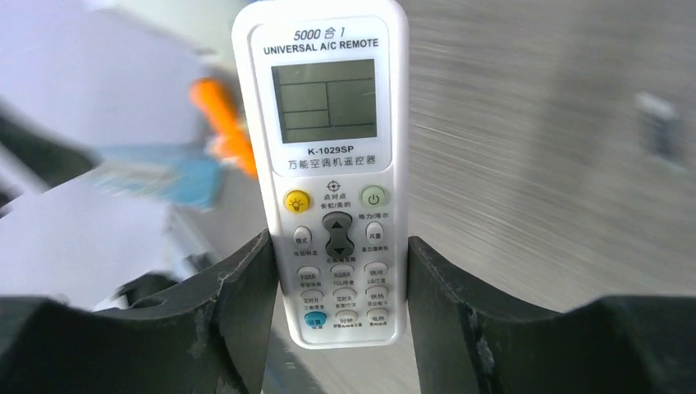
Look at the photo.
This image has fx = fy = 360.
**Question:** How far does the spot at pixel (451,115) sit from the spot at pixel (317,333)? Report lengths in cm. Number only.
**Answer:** 23.5

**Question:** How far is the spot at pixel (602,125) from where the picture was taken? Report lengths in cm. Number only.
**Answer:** 23.3

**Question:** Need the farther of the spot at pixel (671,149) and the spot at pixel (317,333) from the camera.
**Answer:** spot at pixel (671,149)

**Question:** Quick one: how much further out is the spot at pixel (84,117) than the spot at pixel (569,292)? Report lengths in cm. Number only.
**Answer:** 38.7

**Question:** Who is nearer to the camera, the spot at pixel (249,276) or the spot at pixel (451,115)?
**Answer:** spot at pixel (249,276)

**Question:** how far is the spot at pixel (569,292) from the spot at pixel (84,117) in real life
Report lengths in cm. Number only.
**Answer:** 77.0

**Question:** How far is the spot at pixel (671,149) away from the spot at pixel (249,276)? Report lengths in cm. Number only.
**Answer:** 24.8

